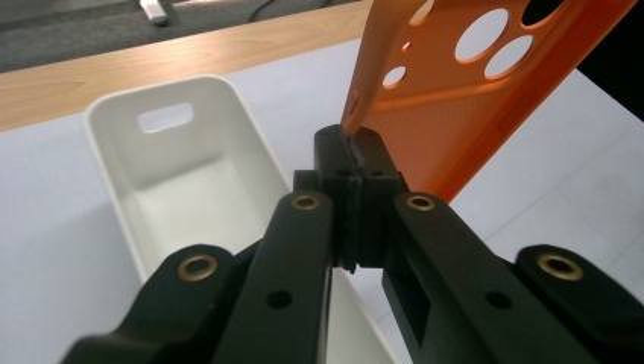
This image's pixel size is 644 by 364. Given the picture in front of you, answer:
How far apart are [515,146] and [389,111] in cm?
36.0

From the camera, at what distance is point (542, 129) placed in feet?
1.423

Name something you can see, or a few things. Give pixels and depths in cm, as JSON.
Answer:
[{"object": "orange phone case", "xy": [485, 97], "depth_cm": 13.5}]

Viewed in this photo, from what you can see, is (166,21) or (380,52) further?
(166,21)

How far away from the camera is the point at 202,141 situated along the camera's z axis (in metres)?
0.286

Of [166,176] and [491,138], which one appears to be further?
[166,176]

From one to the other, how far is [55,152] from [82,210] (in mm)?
65

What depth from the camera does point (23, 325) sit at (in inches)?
8.56

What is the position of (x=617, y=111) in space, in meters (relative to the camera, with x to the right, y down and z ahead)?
(0.440, -0.106, 0.487)

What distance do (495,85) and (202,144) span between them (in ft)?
0.770

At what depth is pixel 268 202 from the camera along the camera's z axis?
0.274 metres

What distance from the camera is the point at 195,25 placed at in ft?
4.425

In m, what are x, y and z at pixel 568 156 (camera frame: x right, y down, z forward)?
(0.314, -0.032, 0.417)

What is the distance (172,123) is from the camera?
319 millimetres

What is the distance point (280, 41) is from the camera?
1.470 feet

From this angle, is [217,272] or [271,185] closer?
[217,272]

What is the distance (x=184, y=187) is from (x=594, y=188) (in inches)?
18.26

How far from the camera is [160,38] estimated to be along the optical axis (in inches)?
49.99
